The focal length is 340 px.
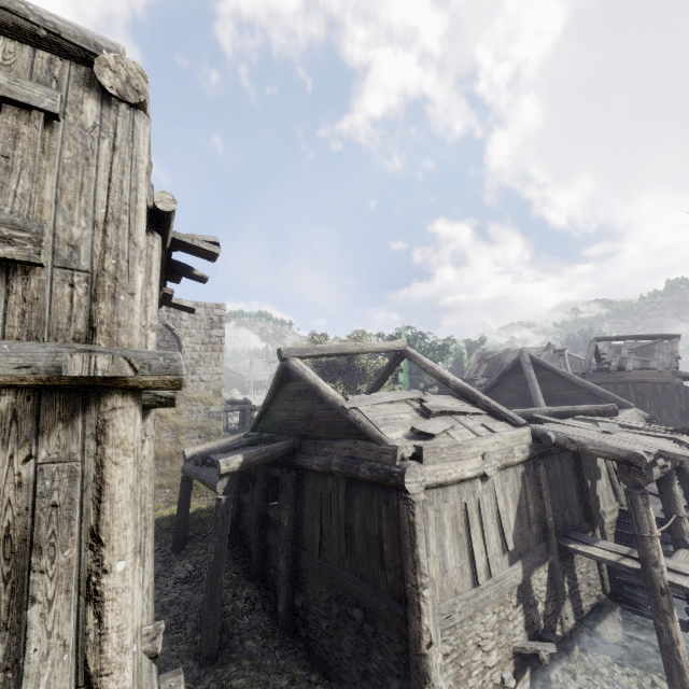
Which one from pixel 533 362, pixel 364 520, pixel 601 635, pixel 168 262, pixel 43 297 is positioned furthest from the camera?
pixel 533 362

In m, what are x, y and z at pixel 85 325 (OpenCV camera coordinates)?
(-1.91, -0.14, 2.54)

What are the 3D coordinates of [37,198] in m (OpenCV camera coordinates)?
(-2.26, -1.07, 2.53)

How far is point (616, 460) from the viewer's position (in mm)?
8156

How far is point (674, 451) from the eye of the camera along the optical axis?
785 centimetres

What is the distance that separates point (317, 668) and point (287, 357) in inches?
308

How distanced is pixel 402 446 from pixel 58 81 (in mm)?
7033

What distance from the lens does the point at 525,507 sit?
884 cm

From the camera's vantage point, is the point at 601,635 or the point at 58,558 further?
the point at 601,635

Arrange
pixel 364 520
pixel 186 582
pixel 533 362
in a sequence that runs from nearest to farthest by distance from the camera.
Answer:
pixel 364 520 < pixel 186 582 < pixel 533 362

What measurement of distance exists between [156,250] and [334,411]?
5.65 m

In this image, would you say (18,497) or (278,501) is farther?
(278,501)

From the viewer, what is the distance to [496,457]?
841 cm

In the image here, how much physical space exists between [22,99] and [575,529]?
13548 mm

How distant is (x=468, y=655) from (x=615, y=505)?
8326 mm

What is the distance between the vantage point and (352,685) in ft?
23.8

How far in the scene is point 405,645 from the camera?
6289 millimetres

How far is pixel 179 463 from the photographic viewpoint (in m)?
17.3

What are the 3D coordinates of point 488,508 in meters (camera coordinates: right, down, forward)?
(3.32, 3.79, 7.96)

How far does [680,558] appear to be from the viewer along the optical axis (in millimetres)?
8258

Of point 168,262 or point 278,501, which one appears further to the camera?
point 278,501

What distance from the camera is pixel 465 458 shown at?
25.7 feet

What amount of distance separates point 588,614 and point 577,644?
0.96 m
